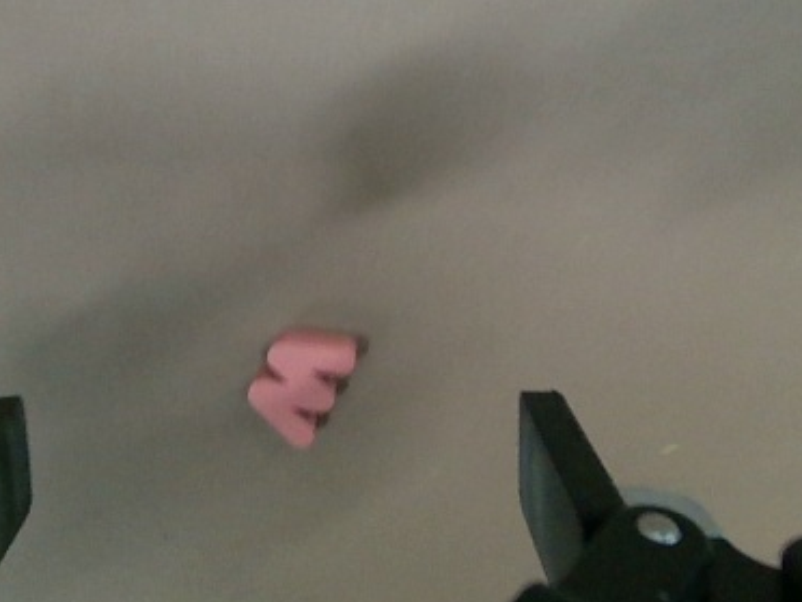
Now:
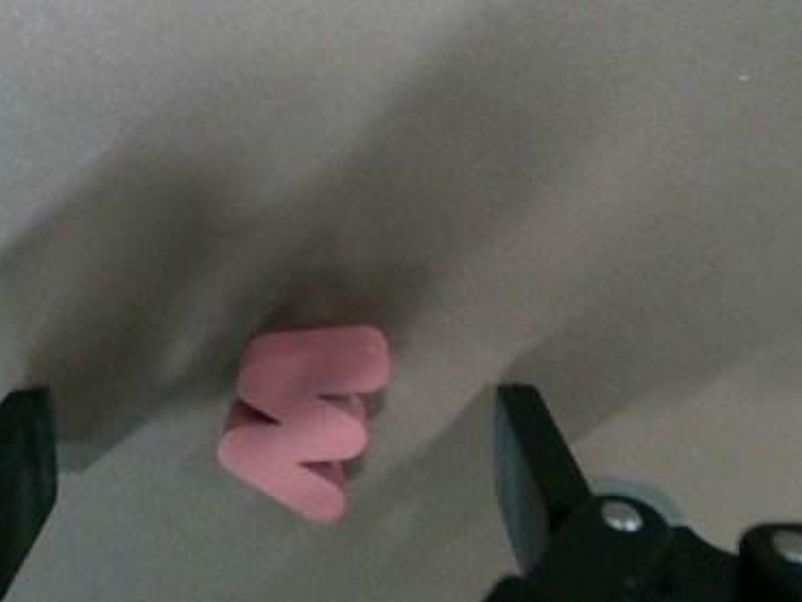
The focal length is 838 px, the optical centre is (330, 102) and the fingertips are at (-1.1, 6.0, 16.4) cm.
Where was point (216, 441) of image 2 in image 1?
[246, 387]
